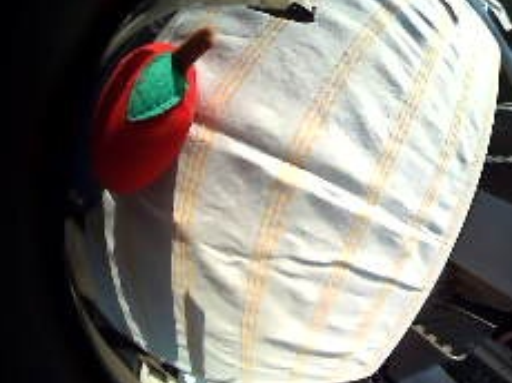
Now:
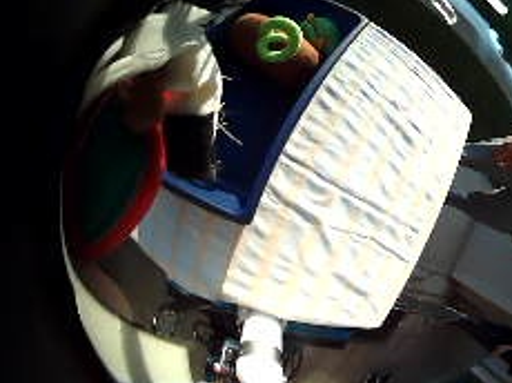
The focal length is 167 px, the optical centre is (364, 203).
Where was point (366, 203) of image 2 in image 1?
[310, 174]
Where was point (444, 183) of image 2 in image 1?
[483, 133]
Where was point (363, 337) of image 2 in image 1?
hidden
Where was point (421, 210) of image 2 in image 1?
[450, 187]
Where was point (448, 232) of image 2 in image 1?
hidden
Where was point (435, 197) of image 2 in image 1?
[470, 158]
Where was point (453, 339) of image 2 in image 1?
[450, 321]
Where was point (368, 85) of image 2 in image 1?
out of view
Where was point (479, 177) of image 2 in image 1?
hidden
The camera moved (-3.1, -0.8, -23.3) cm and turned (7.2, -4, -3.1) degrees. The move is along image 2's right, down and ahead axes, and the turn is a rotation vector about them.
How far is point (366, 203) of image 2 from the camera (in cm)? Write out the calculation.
Same point in image 1: (310, 174)
Lens distortion: small
Without the rotation = (310, 174) rotated by (-7.2, 4, 3.1) degrees = (324, 193)
Shift in x = 324 - 366 = -42 px
Pixels from centre = 324 - 364 = -40 px
Depth = (focal length × move right - pixels from centre × move ahead) / shift = (167 × (-3.1) - (-40) × (-23.3)) / (-42) = (-517.7 - 932) / (-42) = -1449.7 / (-42) = 34.5 cm
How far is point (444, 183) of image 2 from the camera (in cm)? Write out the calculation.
Same point in image 1: (483, 133)
Lens distortion: too large to triangulate
Depth by eye ≈ 42.4 cm
